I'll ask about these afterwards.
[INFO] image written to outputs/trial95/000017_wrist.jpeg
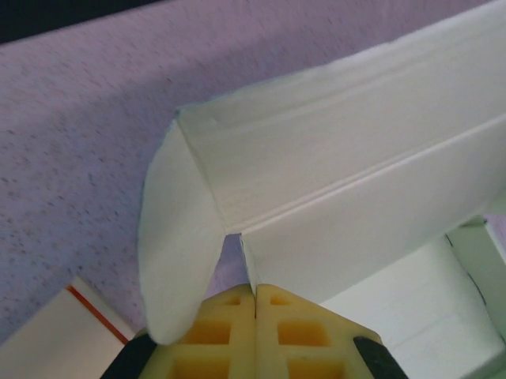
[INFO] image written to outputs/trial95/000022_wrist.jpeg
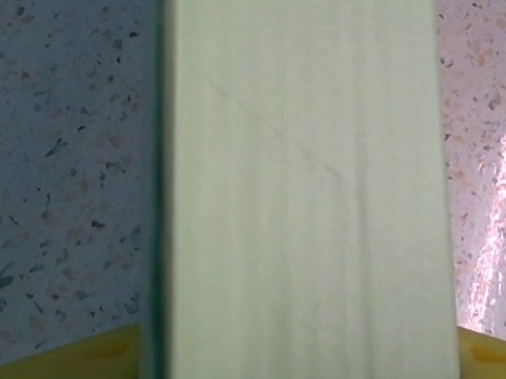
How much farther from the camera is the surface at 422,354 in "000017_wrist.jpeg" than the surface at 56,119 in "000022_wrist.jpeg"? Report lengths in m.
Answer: 0.034 m
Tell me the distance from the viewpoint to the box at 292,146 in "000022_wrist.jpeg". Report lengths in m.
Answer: 0.070 m
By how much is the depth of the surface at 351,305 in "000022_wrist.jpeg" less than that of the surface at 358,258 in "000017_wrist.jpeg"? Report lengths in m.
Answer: 0.101 m
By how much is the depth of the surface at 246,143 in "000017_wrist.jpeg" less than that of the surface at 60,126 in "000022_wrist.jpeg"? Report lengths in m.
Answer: 0.097 m
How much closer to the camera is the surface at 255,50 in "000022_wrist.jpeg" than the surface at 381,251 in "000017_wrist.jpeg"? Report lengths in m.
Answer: 0.111 m
